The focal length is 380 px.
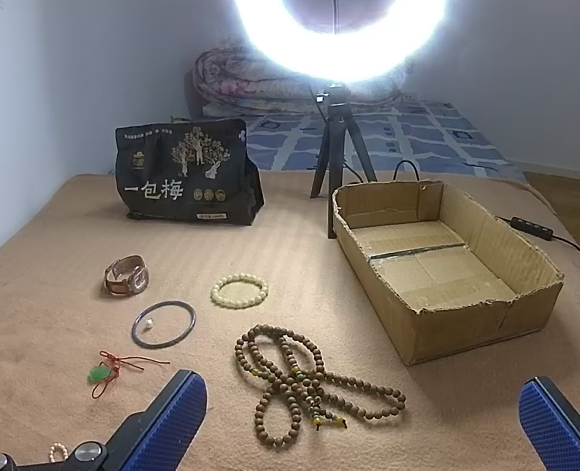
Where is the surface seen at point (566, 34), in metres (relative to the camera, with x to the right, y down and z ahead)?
(1.250, -1.019, 1.257)

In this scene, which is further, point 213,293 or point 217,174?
point 217,174

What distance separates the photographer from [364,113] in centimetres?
122.9

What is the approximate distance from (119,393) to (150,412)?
0.26 meters

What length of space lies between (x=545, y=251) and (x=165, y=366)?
1.616ft

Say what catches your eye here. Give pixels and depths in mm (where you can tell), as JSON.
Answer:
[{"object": "long brown bead strand", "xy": [308, 389]}, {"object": "cardboard box", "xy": [454, 266], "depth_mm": 412}]

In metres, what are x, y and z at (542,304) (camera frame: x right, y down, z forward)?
(0.223, 0.060, 0.279)

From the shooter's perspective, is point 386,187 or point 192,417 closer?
point 192,417

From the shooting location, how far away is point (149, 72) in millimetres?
1028

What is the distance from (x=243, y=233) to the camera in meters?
0.53

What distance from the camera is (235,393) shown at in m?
0.29

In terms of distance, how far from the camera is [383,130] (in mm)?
1052

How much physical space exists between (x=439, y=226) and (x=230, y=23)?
1.47 m

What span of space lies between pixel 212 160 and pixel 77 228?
280mm

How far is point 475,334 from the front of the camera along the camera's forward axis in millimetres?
282

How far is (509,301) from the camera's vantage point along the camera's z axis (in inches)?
10.29

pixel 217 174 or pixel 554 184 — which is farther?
pixel 554 184

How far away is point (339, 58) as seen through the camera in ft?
1.47
